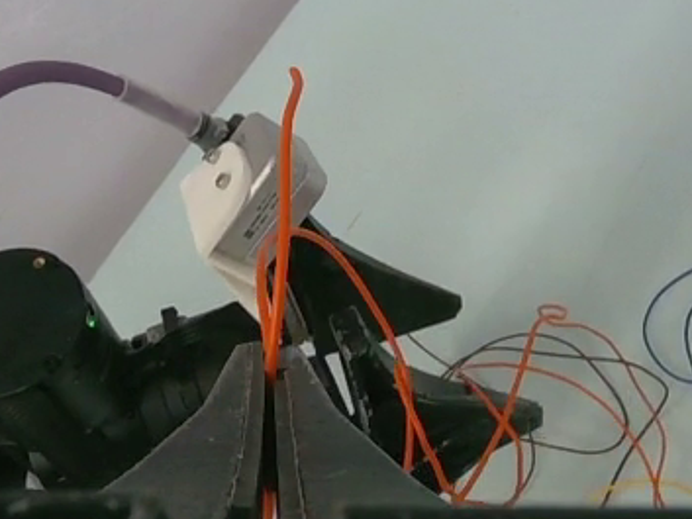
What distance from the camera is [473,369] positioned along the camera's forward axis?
558 millimetres

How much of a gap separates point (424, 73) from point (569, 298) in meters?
0.27

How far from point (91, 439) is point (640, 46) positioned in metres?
0.53

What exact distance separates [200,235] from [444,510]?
0.24m

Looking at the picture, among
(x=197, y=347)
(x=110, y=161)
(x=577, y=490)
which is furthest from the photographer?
(x=110, y=161)

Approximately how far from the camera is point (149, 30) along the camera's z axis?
31.33 inches

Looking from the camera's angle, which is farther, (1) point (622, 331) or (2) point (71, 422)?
(1) point (622, 331)

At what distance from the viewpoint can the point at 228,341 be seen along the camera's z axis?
302 millimetres

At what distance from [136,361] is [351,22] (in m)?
0.58

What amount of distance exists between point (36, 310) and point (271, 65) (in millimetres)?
616

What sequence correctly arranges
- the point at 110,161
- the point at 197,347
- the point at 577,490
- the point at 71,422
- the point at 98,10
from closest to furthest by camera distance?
the point at 71,422
the point at 197,347
the point at 577,490
the point at 98,10
the point at 110,161

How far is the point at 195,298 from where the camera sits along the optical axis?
0.72 m

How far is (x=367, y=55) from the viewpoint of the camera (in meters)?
0.76

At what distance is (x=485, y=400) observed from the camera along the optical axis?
323 millimetres

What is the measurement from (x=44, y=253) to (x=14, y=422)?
5.8cm

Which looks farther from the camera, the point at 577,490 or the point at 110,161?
the point at 110,161

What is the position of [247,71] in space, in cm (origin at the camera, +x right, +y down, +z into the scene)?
(-10.8, -20.6, 83.6)

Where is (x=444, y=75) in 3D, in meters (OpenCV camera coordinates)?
(0.086, -0.164, 0.697)

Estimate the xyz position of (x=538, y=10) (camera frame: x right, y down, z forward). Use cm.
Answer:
(16.5, -21.5, 68.0)

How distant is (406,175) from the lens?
66.4cm

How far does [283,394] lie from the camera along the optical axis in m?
0.11

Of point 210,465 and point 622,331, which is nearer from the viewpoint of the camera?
point 210,465

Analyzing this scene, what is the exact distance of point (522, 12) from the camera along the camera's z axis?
687 mm
